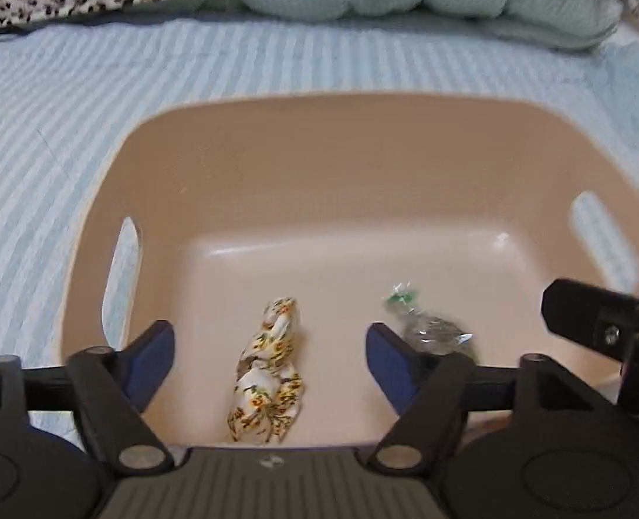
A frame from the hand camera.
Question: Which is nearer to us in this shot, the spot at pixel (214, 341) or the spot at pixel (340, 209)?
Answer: In this photo, of the spot at pixel (214, 341) and the spot at pixel (340, 209), the one closer to the camera is the spot at pixel (214, 341).

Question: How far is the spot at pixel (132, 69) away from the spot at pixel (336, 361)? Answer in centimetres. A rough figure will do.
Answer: As the crow flies, the spot at pixel (132, 69) to the spot at pixel (336, 361) is 43 centimeters.

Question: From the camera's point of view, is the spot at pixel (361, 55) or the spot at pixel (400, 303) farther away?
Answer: Comparing the spot at pixel (361, 55) and the spot at pixel (400, 303), the more distant object is the spot at pixel (361, 55).

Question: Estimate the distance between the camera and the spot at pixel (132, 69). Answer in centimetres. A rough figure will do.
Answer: Seen from the camera, the spot at pixel (132, 69) lies at a depth of 47 centimeters.

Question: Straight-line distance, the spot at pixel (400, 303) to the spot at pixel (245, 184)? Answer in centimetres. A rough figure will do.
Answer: Taking depth into account, the spot at pixel (400, 303) and the spot at pixel (245, 184) are 13 centimeters apart.

